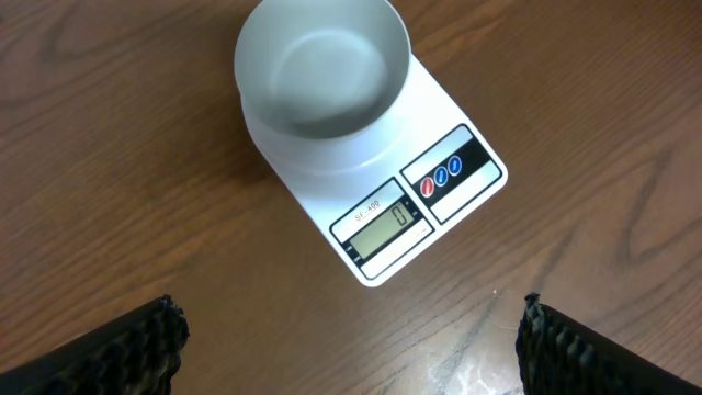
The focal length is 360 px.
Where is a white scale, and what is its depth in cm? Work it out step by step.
Position in the image: (386, 184)
Edges: (300, 203), (444, 92)
Size in pixels = √((444 - 300)² + (203 - 92)²) = 182 px
True size ≈ 15.0 cm
Depth = focal length · true size / size in pixels = 360 · 15.0 / 182 = 29.7 cm
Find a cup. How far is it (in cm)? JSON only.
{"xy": [323, 56], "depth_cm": 28.3}
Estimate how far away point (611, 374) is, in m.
0.066
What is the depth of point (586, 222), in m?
0.296
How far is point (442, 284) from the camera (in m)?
0.294
